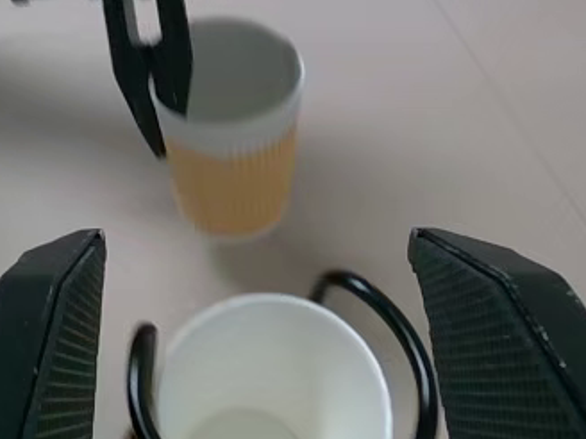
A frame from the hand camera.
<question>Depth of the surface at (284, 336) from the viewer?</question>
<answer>About 24.9 cm.</answer>
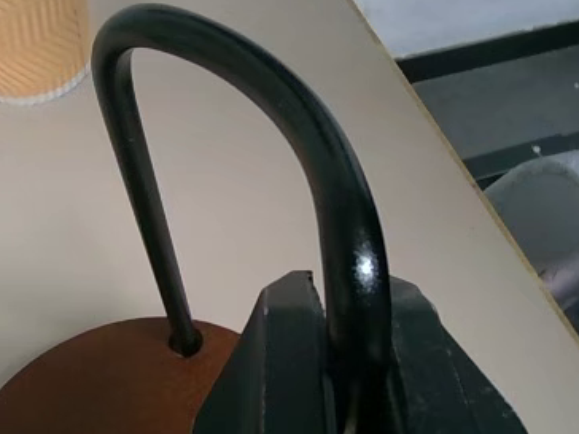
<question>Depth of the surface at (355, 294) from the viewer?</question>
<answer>About 7.1 cm.</answer>
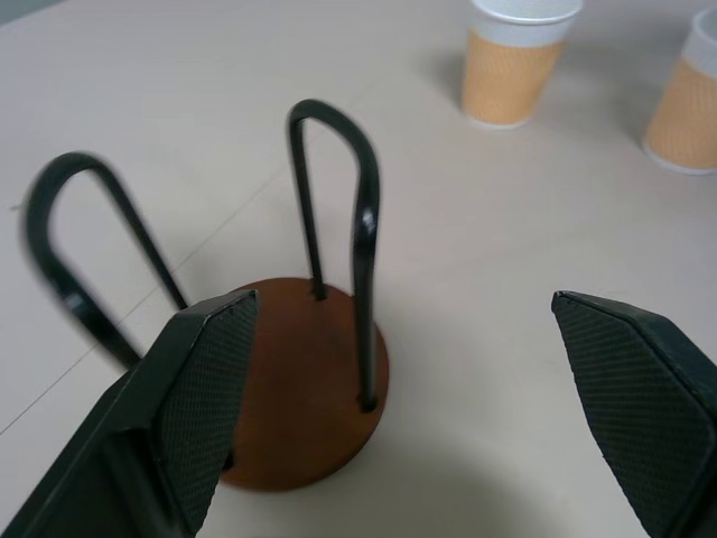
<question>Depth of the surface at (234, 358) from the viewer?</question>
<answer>About 8.8 cm.</answer>
